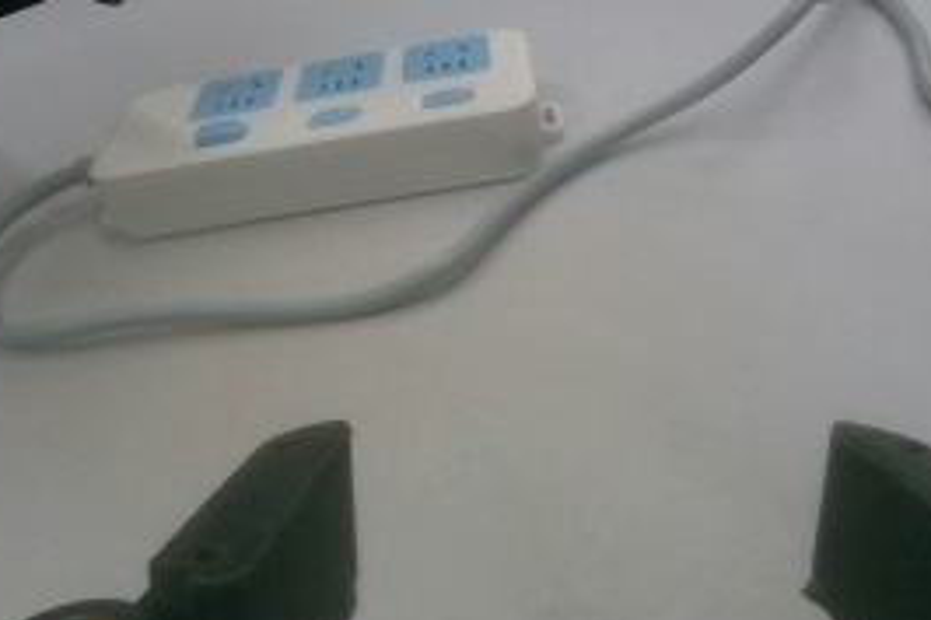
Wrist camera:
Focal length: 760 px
Q1. how long the power strip at x=414, y=117 in real life
[m] Return JSON.
A1. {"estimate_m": 0.162}

Q2. How far back from the lens is the power strip at x=414, y=117 in m? Return JSON.
A2. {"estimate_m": 0.262}

